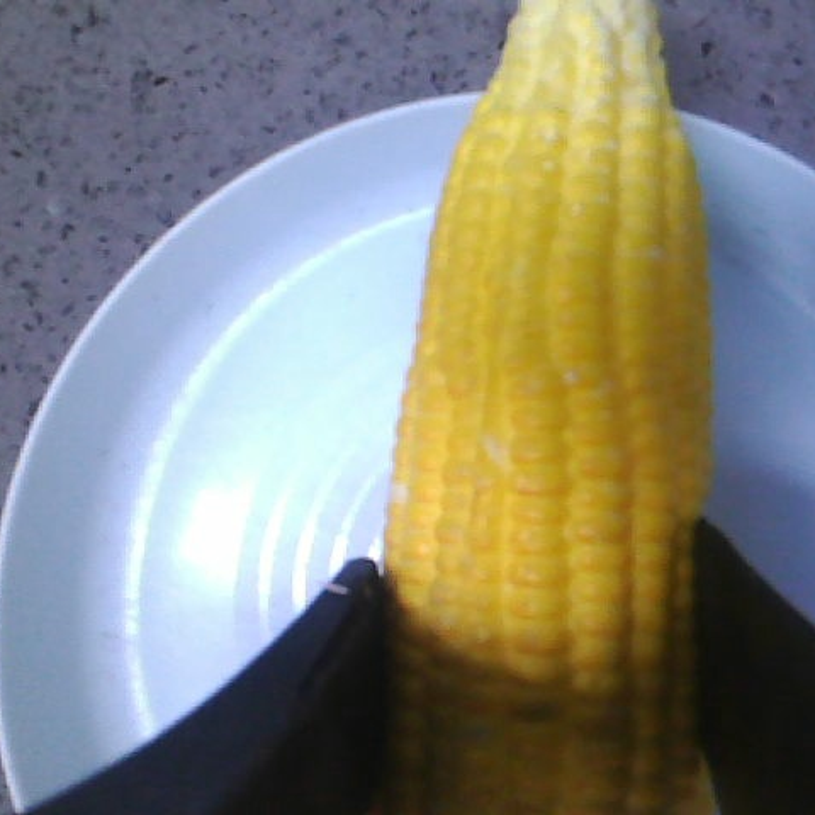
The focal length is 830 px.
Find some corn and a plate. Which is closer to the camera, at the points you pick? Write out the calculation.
Corn: pixel (559, 460), depth ~ 10.3 cm
Plate: pixel (192, 508), depth ~ 16.5 cm
Comparison: 10.3 < 16.5
Closer to the camera: corn
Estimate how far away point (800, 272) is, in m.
0.155
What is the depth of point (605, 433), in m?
0.104
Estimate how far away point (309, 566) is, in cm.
16.3
